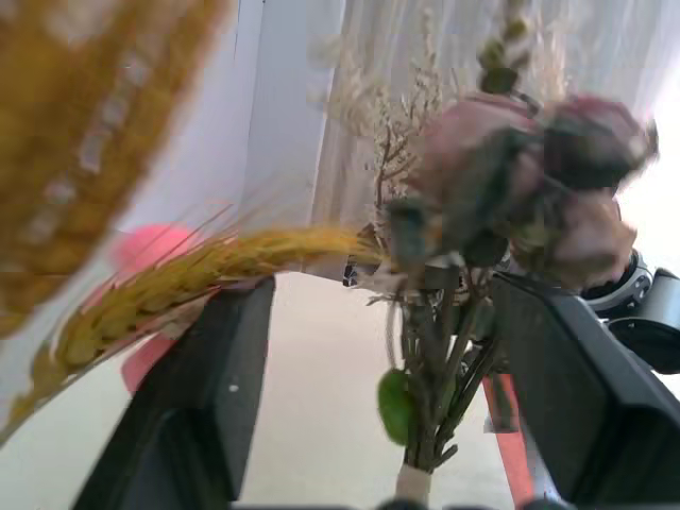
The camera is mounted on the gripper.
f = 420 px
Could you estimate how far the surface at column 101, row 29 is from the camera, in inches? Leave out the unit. 4.2
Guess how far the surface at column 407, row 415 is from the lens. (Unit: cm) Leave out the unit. 18.2
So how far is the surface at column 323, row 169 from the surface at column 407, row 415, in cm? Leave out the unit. 82.7
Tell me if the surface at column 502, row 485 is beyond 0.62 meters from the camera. No.
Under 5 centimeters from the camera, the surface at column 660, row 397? No.
